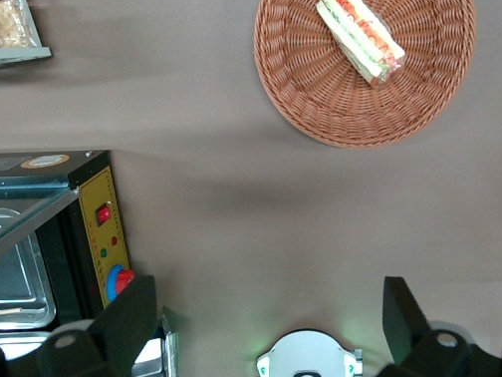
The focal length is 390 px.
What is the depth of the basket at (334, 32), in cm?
52.0
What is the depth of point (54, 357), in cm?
9.8
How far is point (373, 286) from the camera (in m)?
0.69
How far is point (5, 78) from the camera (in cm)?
58.0
